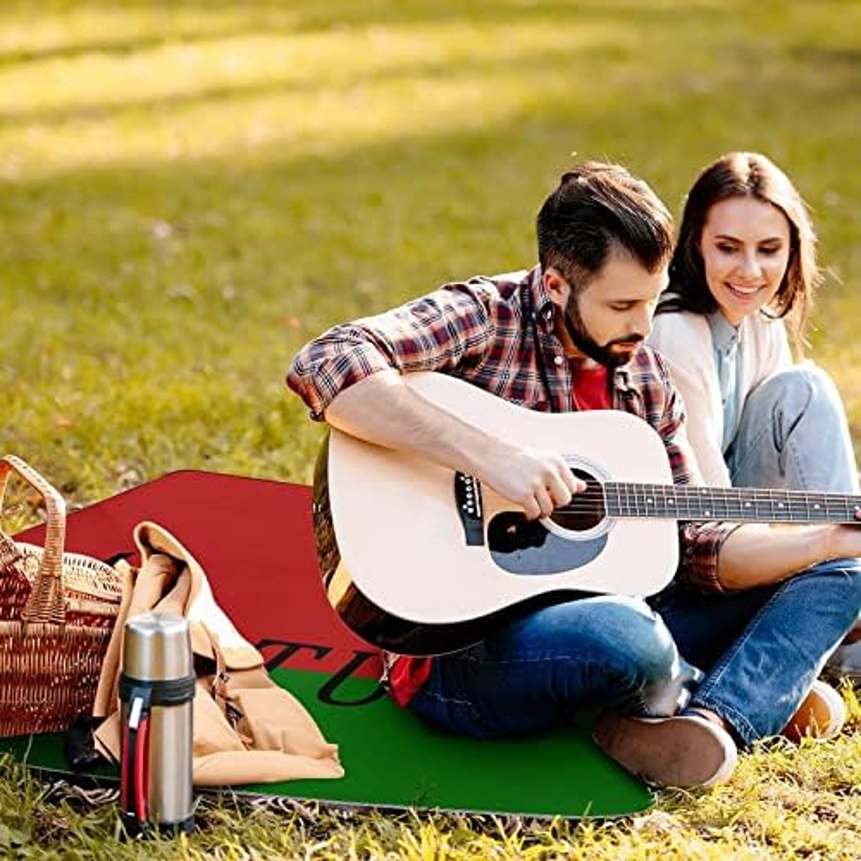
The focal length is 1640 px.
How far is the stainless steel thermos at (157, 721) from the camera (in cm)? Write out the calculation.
Edges: (157, 612), (157, 827)
Actual span across the view ≈ 38.6 cm
Span in the image = 827 - 612 = 215 px
Distance from the camera = focal length × actual span / span in the image = 1640 × 38.6 / 215 = 294.4 cm
